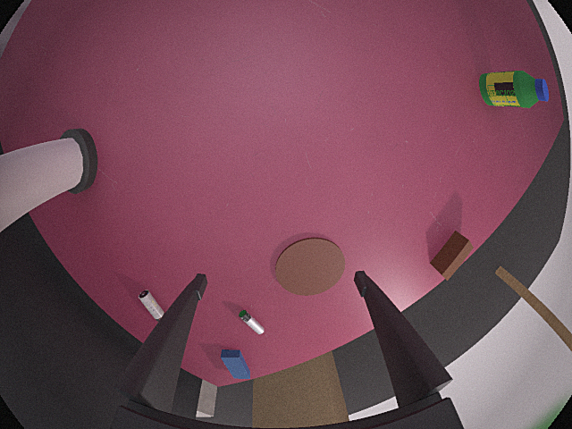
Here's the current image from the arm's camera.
teleop check: sideways distance from claw to the block seen at [235, 364] in cm? Roughly is fine.
9 cm left.
how to center the jaws on the battery seen at [151, 305]? left or right, up or down, how much
In cm, please. Roughly is fine.
20 cm left, 14 cm down.
Would the gripper still be short of the coaster seen at [310, 266] after advancing 7 cm in the direction it points? True or false?
True.
For a student exercise: find the displacement, in the gripper frame, from the fingertips to the battery seen at [251, 322]. In cm, please. Roughly is fine.
4 cm left, 17 cm down, 10 cm forward.
how far do I still have to push forward to be even with the block seen at [451, 255]
In cm, please. Roughly is fine.
10 cm.
